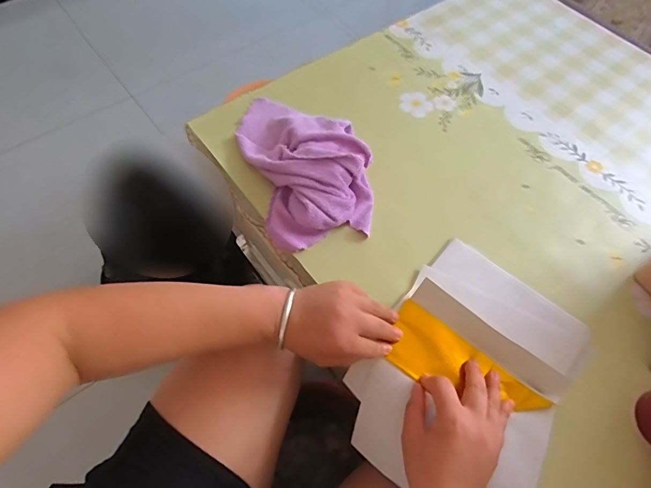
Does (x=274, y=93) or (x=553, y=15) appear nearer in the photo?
(x=274, y=93)

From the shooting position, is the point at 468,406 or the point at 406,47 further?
the point at 406,47

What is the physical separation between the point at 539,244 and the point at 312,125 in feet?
1.166

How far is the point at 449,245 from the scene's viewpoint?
539 millimetres

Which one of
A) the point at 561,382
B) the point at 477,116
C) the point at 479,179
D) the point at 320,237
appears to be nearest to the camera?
the point at 561,382

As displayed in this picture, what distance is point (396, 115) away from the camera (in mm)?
661

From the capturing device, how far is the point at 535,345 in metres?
0.472

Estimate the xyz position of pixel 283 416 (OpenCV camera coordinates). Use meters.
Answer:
(-0.051, 0.211, 0.504)

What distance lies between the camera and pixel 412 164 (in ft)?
2.034

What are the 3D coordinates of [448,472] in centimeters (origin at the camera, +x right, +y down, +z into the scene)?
(10.7, 19.9, 36.0)

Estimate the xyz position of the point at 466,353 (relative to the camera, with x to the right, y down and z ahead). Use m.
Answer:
(0.159, 0.124, 0.466)

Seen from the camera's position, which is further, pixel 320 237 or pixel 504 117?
pixel 504 117

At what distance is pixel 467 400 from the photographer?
15.80 inches

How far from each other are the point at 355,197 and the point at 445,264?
14.4 centimetres

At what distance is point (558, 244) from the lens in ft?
1.830

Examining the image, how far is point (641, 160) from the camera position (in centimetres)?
63.0

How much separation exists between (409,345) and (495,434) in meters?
0.121

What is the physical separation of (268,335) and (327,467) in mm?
406

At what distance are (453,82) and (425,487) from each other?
617mm

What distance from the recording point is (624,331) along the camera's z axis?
0.498m

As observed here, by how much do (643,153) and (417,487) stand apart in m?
0.605

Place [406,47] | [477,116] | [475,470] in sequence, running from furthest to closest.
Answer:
[406,47], [477,116], [475,470]

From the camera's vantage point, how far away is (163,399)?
1.557 ft
